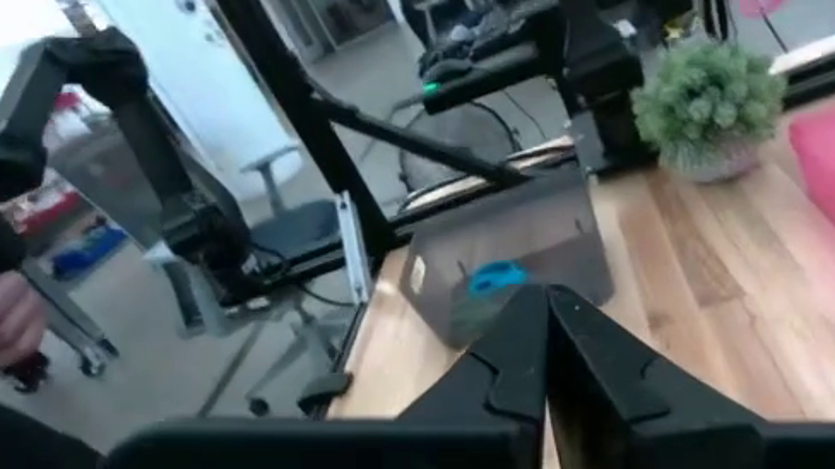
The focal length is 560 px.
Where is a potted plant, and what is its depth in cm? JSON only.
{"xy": [707, 103], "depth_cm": 52.9}
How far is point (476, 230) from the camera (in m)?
0.645
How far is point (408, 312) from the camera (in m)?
0.643
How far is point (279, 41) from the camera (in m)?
0.668
